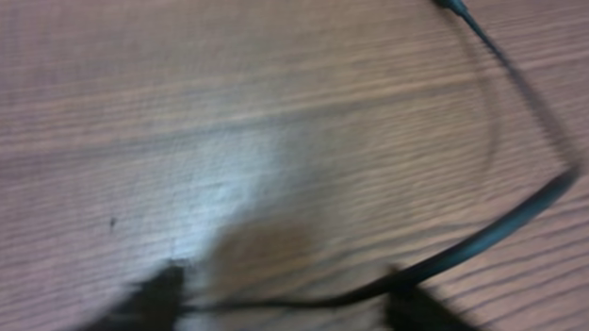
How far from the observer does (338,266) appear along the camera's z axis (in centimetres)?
17.0

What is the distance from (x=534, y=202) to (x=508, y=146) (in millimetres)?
38

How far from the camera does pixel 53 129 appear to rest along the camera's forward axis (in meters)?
0.163

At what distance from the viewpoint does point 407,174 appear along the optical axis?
0.604ft

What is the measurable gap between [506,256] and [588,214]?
64 mm

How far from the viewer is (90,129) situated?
16.6 cm

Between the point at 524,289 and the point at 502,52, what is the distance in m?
0.152

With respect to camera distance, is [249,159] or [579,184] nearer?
[249,159]

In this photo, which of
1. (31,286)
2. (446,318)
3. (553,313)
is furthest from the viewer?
(553,313)

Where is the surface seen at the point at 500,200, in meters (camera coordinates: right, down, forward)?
(0.127, 0.021, 0.189)

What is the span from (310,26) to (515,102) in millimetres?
143

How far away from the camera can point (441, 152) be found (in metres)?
0.189

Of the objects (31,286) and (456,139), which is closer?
(31,286)

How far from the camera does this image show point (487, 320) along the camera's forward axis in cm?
17.6

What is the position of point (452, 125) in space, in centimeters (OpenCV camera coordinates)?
(10.0, -2.5, 19.3)

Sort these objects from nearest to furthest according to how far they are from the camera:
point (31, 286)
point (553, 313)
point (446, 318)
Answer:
point (446, 318), point (31, 286), point (553, 313)

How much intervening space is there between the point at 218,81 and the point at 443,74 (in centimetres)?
14.3

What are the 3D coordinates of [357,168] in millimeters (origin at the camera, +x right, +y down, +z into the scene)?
(37, 2, 181)

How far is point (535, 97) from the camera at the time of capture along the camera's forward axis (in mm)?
204

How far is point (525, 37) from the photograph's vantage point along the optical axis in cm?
21.1

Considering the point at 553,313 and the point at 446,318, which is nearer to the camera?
the point at 446,318

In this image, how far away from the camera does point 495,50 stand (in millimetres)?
207

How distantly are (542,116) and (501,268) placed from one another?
0.341 ft
